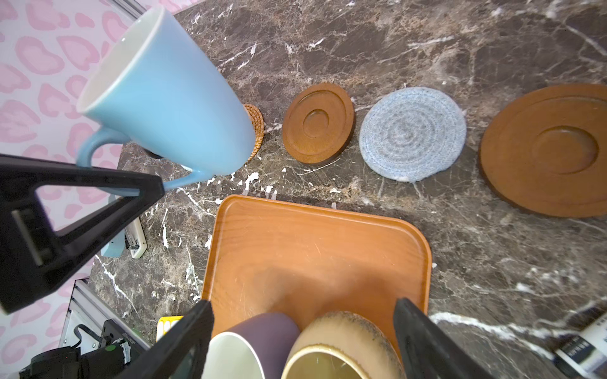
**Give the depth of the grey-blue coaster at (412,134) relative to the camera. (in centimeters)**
About 24.1 centimeters from the camera.

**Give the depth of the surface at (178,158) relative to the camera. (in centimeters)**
About 16.3 centimeters from the camera.

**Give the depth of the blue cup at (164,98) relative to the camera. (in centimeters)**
About 12.7 centimeters from the camera.

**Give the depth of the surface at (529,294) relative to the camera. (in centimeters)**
About 18.4 centimeters from the camera.

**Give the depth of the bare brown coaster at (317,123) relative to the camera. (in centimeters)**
About 30.0 centimeters from the camera.

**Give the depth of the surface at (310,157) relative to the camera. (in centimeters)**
About 29.1 centimeters from the camera.

